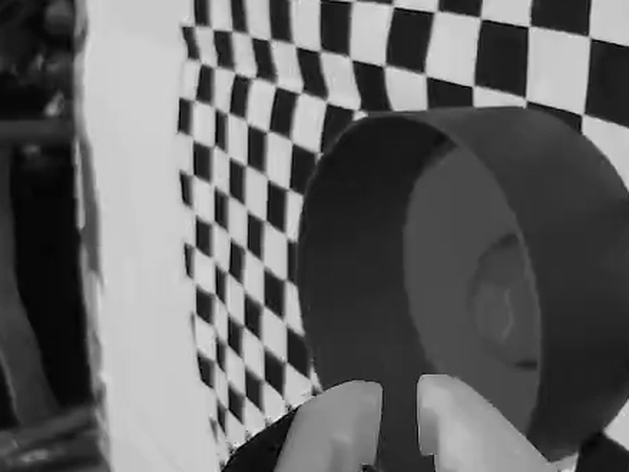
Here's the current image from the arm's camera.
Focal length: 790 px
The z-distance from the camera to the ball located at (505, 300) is 20.1 centimetres.
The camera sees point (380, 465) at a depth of 21.3 centimetres.
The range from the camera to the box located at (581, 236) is 16.1 centimetres.
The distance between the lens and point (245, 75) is 34.9 centimetres.
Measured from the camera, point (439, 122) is 17.3 centimetres away.
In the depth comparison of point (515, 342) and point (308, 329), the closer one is point (515, 342).
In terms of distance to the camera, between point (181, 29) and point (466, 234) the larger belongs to point (181, 29).
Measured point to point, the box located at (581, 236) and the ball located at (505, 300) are 4.4 centimetres apart.
